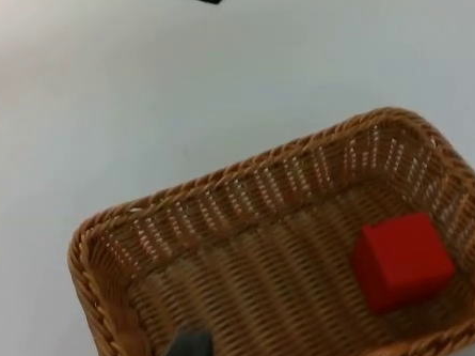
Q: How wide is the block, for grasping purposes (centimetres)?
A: 7
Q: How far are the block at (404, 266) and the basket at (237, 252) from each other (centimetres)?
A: 13
